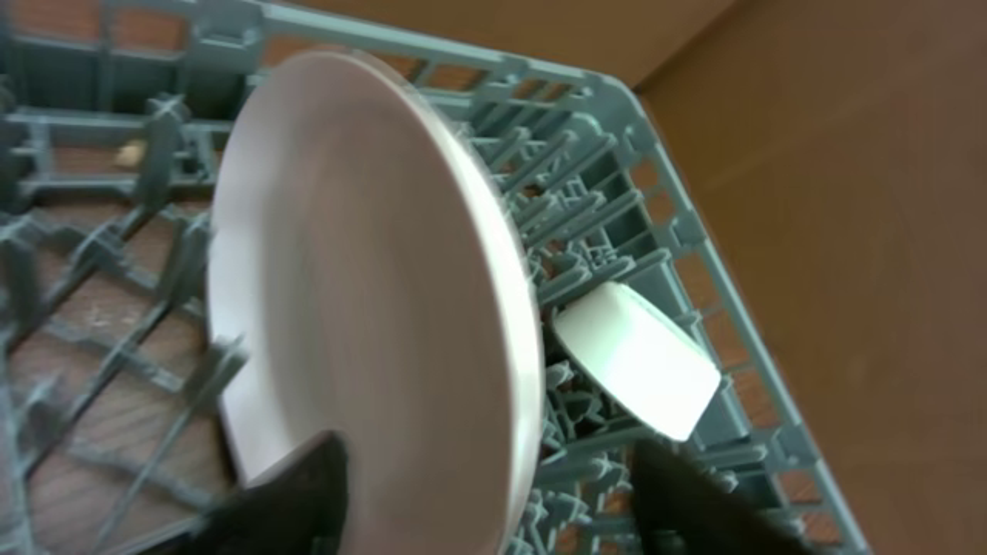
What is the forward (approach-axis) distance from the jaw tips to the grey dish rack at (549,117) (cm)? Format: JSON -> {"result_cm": 38.8}
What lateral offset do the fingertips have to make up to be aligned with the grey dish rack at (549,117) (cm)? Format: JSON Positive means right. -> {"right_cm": 5.1}
